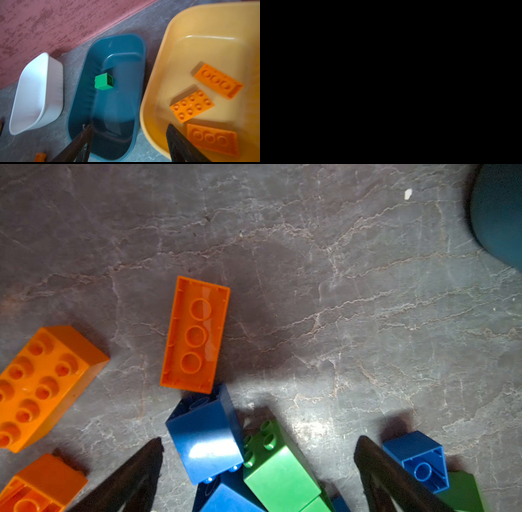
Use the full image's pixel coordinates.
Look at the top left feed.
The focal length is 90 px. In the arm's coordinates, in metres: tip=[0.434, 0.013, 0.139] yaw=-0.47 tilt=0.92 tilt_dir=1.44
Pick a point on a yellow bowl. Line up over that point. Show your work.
Yellow bowl: pixel (162, 67)
Going straight down, the gripper lands at: (142, 125)
Error right in the image ≈ 0.042 m
Error up in the image ≈ 0.102 m
Image right, in the arm's axes = (cos(yaw), sin(yaw)) = (cos(-0.47), sin(-0.47)) = (0.892, -0.453)
Image up, in the arm's axes = (-sin(yaw), cos(yaw)) = (0.453, 0.892)
Move = error right · image right + error up · image up = 0.042 · (0.892, -0.453) + 0.102 · (0.453, 0.892) = (0.084, 0.072) m
New position = tip + move = (0.434, 0.013) + (0.084, 0.072) = (0.518, 0.085) m
Distance to move = √(0.084² + 0.072²) = 0.111 m
Lined up to begin with (within 0.02 m)? 0.111 ≥ 0.02, so no
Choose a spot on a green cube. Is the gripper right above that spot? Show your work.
Green cube: pixel (104, 81)
Going straight down, the gripper lands at: (142, 125)
Error right in the image ≈ -0.102 m
Error up in the image ≈ 0.094 m
Image right, in the arm's axes = (cos(yaw), sin(yaw)) = (cos(-0.47), sin(-0.47)) = (0.892, -0.453)
Image up, in the arm's axes = (-sin(yaw), cos(yaw)) = (0.453, 0.892)
Move = error right · image right + error up · image up = -0.102 · (0.892, -0.453) + 0.094 · (0.453, 0.892) = (-0.048, 0.130) m
New position = tip + move = (0.434, 0.013) + (-0.048, 0.130) = (0.386, 0.143) m
Distance to move = √((-0.048)² + 0.130²) = 0.139 m
Lined up (within 0.02 m)? 0.139 ≥ 0.02, so no
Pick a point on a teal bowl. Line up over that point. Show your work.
Teal bowl: pixel (116, 40)
Going straight down, the gripper lands at: (142, 125)
Error right in the image ≈ -0.057 m
Error up in the image ≈ 0.187 m
Image right, in the arm's axes = (cos(yaw), sin(yaw)) = (cos(-0.47), sin(-0.47)) = (0.892, -0.453)
Image up, in the arm's axes = (-sin(yaw), cos(yaw)) = (0.453, 0.892)
Move = error right · image right + error up · image up = -0.057 · (0.892, -0.453) + 0.187 · (0.453, 0.892) = (0.034, 0.193) m
New position = tip + move = (0.434, 0.013) + (0.034, 0.193) = (0.468, 0.206) m
Distance to move = √(0.034² + 0.193²) = 0.196 m
Lined up to begin with (within 0.02 m)? 0.196 ≥ 0.02, so no
